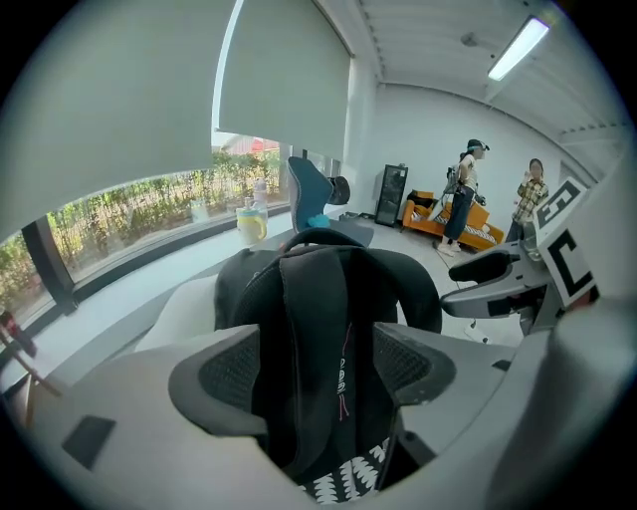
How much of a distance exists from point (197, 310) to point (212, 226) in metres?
0.59

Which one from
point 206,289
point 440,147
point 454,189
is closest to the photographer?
point 206,289

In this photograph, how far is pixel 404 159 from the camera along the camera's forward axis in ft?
8.21

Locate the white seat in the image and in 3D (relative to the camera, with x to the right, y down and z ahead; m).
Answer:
(183, 309), at (-0.452, 0.199, 0.384)

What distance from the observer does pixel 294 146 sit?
1.22 meters

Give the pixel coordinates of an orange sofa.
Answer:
(480,228)

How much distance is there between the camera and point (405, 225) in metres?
2.39

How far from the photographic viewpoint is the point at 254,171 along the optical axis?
3.356 feet

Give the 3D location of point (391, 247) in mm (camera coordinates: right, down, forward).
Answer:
(971, -32, 1887)

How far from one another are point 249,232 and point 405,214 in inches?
99.59

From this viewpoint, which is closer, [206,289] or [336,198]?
[206,289]

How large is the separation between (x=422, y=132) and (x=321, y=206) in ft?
9.79

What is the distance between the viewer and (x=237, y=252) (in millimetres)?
672

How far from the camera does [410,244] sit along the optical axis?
2061 millimetres

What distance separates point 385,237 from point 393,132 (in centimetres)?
220.3

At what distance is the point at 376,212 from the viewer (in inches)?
109.87

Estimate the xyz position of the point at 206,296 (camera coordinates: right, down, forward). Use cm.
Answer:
(-39.3, 16.3, 44.4)

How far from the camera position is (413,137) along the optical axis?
7.373ft

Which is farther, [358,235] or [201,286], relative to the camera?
[358,235]
